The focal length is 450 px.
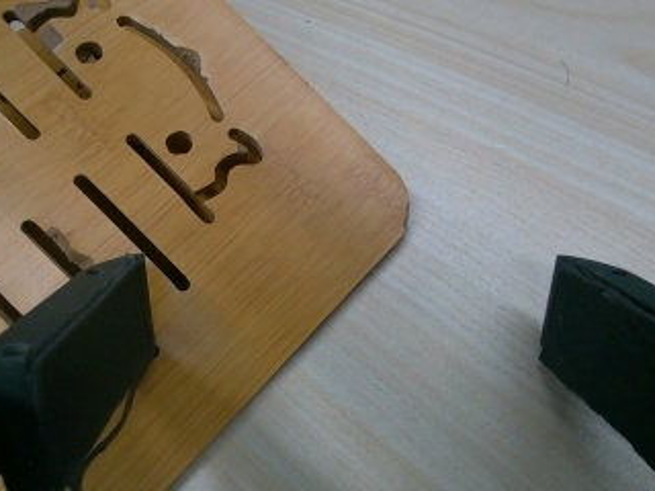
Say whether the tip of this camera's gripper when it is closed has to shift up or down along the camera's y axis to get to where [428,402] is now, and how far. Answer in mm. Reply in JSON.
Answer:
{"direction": "down", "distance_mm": 28}

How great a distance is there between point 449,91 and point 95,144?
0.105 m

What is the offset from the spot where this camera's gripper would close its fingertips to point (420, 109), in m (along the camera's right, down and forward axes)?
(0.025, -0.049, 0.028)

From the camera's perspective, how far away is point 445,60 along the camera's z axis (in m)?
0.149

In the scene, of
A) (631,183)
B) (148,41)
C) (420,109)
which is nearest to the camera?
(148,41)

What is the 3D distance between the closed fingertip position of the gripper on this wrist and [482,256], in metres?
0.035

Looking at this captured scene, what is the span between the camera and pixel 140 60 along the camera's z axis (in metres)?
0.096

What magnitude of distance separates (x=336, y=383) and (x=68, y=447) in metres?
0.058

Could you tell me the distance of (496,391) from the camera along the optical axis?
99mm

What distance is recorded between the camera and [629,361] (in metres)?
0.070

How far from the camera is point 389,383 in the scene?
10.2 centimetres

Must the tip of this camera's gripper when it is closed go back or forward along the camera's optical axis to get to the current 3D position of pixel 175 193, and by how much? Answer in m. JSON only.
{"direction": "back", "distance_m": 0.018}

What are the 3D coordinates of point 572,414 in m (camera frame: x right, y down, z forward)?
(0.051, 0.035, 0.095)

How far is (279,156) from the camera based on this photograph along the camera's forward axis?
0.101 m

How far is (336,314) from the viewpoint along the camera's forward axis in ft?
0.339

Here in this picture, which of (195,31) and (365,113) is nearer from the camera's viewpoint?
(195,31)

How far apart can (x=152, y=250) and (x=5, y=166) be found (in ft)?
0.111

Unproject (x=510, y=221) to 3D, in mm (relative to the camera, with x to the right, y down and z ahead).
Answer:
(48, -6, 118)

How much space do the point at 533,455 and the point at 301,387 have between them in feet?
0.165

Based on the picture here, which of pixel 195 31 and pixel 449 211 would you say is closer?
pixel 195 31

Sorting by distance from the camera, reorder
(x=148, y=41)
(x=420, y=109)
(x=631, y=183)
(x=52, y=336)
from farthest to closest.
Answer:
1. (x=420, y=109)
2. (x=631, y=183)
3. (x=148, y=41)
4. (x=52, y=336)

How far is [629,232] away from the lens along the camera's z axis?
113 millimetres

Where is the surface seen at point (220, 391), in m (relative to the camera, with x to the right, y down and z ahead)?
(-0.022, 0.030, 0.090)

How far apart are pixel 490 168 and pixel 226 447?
0.326 ft

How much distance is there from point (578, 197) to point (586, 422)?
57mm

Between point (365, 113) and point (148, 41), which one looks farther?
point (365, 113)

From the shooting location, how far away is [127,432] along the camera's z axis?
8.5cm
